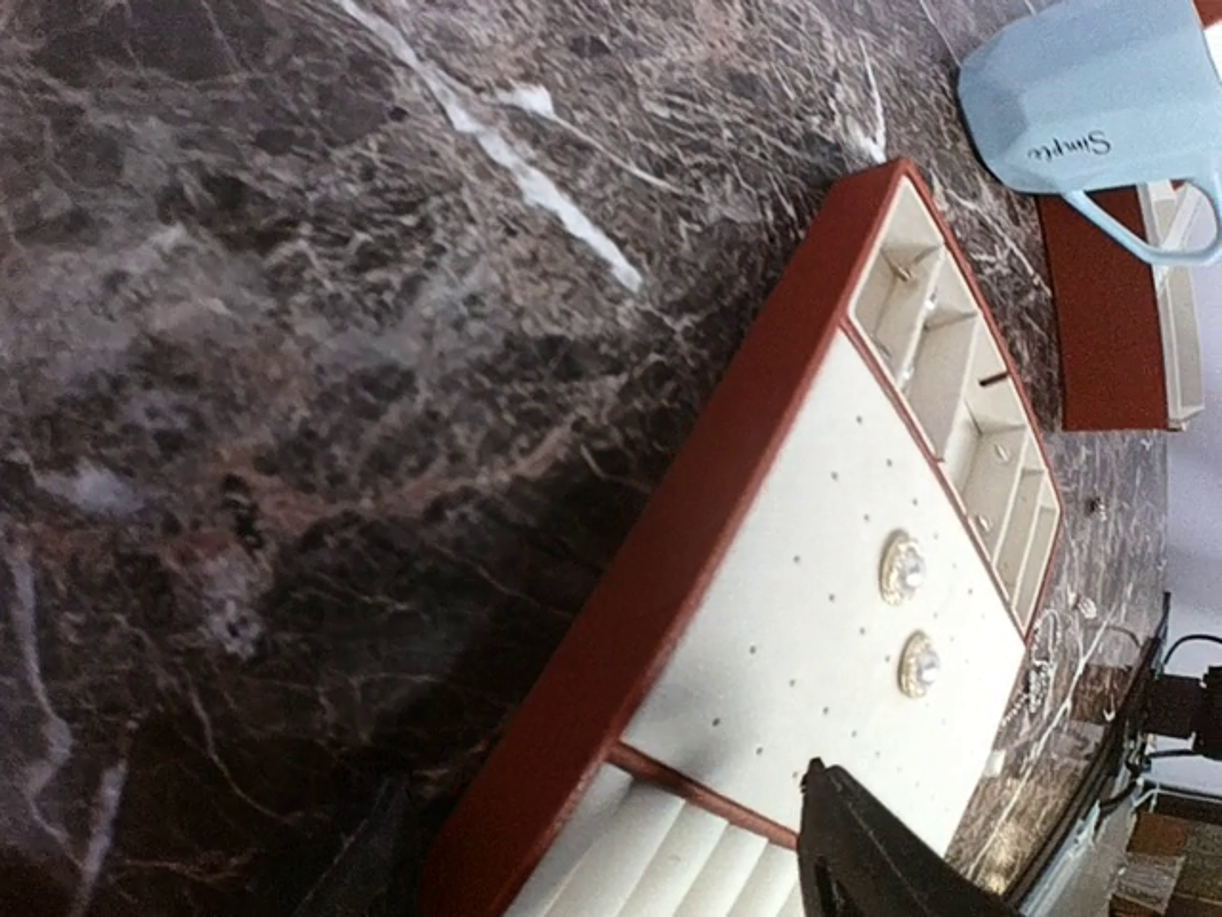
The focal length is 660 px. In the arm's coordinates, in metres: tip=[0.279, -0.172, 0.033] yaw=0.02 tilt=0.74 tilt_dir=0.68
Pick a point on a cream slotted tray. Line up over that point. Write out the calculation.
Cream slotted tray: at (732, 654)
Where the gripper would land: (610, 808)
Error right in the image ≈ 0.023 m
Error up in the image ≈ 0.022 m
Image right, in the arm's axes = (cos(yaw), sin(yaw)) = (cos(0.02), sin(0.02)) = (1.000, 0.020)
Image up, in the arm's axes = (-sin(yaw), cos(yaw)) = (-0.020, 1.000)
Move = error right × image right + error up × image up = 0.023 × (1.000, 0.020) + 0.022 × (-0.020, 1.000) = (0.023, 0.022) m
Goal = tip + move = (0.279, -0.172) + (0.023, 0.022) = (0.302, -0.150) m
Distance to move = √(0.023² + 0.022²) = 0.032 m
Already lined up (within 0.02 m)? 0.032 ≥ 0.02, so no
